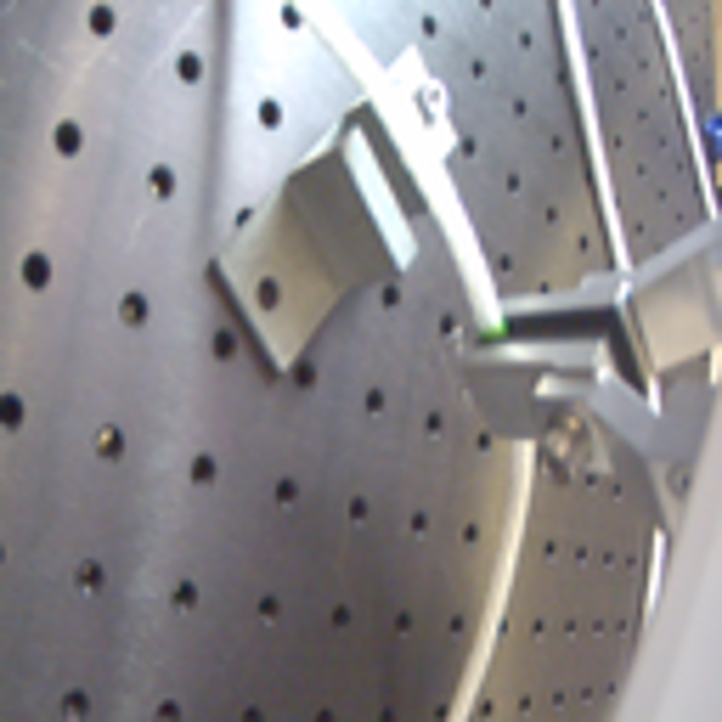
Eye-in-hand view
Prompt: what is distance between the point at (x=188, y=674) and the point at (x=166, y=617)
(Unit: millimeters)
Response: about 14 millimeters

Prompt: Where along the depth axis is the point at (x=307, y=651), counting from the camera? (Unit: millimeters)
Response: about 163 millimeters

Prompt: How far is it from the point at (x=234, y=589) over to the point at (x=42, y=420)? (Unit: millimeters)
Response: about 60 millimeters

